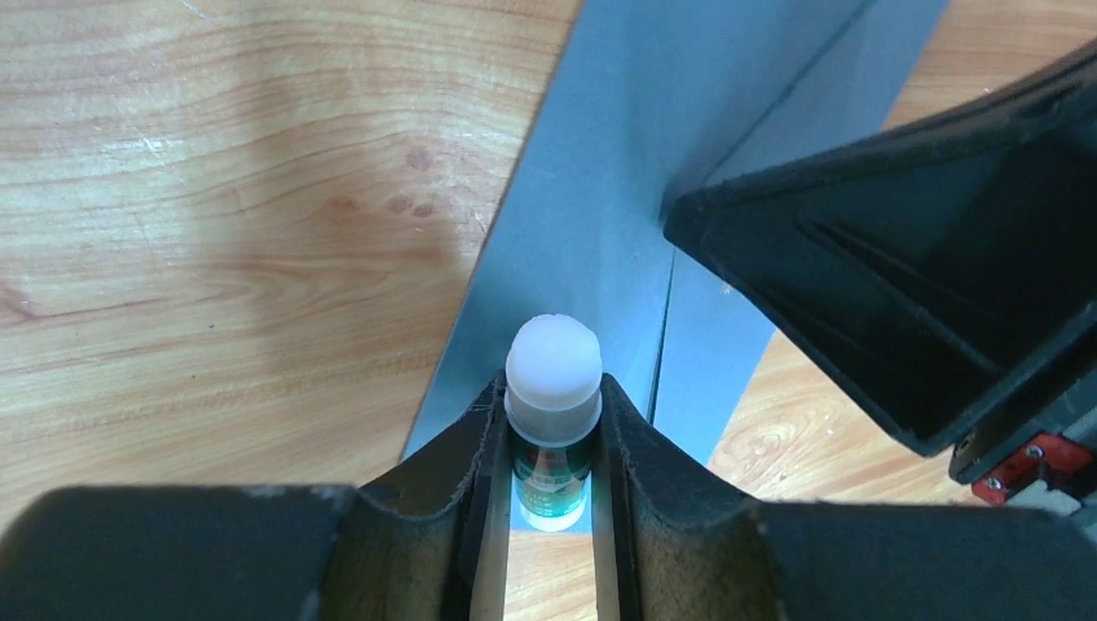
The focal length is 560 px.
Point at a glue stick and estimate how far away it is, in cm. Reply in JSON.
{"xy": [554, 359], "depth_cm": 9.7}
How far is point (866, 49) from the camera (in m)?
0.163
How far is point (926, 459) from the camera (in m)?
0.288
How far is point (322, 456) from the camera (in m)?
0.138
